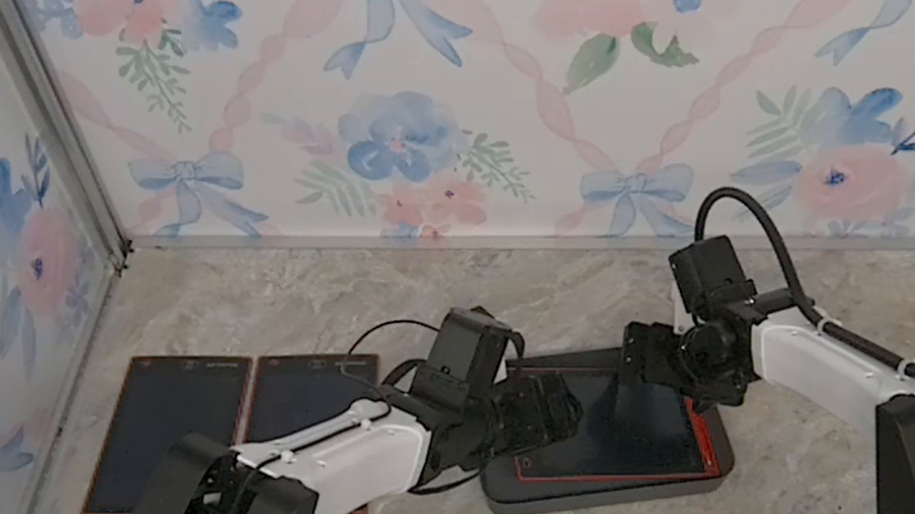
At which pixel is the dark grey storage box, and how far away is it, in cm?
(498, 484), 99.0 cm
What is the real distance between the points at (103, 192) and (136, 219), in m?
0.055
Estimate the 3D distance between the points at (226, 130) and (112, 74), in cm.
13.7
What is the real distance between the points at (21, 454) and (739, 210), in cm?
91.7
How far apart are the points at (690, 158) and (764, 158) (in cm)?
9.3
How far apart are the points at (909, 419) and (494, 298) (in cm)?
64.0
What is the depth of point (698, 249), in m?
0.881
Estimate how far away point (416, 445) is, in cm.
69.0
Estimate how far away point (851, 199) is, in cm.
121.7
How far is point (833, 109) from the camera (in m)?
1.114
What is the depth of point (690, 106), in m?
1.109
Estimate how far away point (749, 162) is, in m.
1.172
